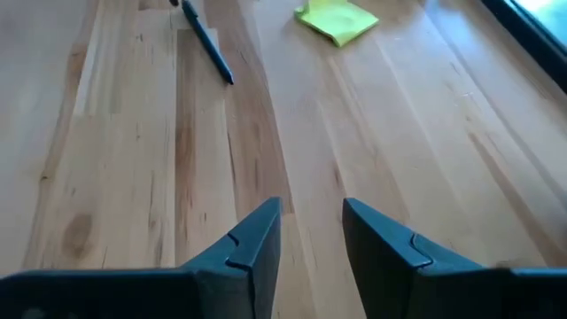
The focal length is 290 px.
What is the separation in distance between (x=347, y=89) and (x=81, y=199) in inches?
9.72

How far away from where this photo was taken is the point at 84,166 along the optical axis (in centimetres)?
22.4

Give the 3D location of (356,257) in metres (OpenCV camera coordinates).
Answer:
(0.021, 0.031, 0.091)

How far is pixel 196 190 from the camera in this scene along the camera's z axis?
0.724ft

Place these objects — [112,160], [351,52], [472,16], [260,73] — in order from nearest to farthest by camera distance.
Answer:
1. [112,160]
2. [260,73]
3. [351,52]
4. [472,16]

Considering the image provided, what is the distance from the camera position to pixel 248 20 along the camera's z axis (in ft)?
1.098

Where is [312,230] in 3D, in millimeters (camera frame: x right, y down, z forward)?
(17, 52, 212)

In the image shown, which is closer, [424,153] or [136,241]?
[136,241]

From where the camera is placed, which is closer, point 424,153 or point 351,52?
point 424,153

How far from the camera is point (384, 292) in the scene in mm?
73

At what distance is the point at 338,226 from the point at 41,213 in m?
0.214

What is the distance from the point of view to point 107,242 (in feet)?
0.642

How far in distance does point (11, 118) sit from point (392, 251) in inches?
12.49

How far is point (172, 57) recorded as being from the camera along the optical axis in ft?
0.966

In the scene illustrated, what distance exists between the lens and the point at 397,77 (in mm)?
304

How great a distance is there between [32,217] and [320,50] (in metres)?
0.294

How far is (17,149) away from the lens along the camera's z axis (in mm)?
226

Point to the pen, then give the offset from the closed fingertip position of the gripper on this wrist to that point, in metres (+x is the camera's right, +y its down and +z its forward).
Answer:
(208,40), offset (-0.096, -0.146, 0.195)
